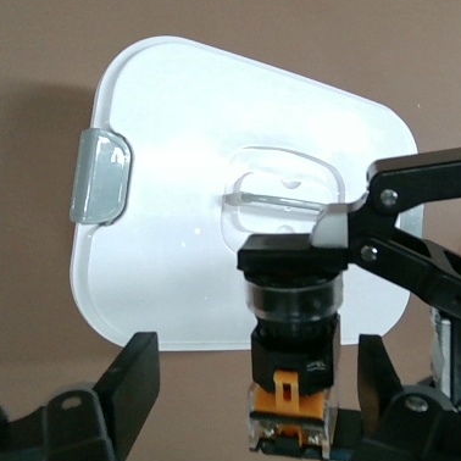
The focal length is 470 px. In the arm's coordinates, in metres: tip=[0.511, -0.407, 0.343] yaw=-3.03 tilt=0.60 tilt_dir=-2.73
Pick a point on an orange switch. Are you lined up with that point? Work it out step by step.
Orange switch: at (288, 364)
Going straight down, the gripper lands at: (257, 370)
Offset right in the image ≈ 0.006 m
Offset up in the image ≈ 0.003 m
Image right, in the arm's axes = (cos(yaw), sin(yaw)) = (cos(-3.03), sin(-3.03)) = (-0.994, -0.111)
Image up, in the arm's axes = (-sin(yaw), cos(yaw)) = (0.111, -0.994)
Move = offset right · image right + offset up · image up = 0.006 · (-0.994, -0.111) + 0.003 · (0.111, -0.994) = (-0.006, -0.004) m
Target = tip + move = (0.511, -0.407) + (-0.006, -0.004) = (0.505, -0.411) m
Length of the move = √((-0.006)² + (-0.004)²) = 0.007 m
Lined up (within 0.02 m)? 0.007 < 0.02, so yes
